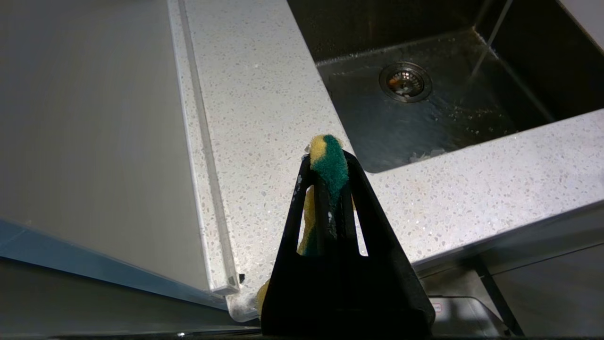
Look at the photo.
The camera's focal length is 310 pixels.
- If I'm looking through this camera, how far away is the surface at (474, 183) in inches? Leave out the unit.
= 13.4
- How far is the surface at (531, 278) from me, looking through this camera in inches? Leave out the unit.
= 34.0
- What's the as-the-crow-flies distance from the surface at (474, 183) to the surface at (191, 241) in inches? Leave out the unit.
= 11.8
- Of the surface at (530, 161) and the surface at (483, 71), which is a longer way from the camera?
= surface at (483, 71)
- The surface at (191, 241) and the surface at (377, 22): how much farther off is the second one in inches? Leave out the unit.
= 17.3
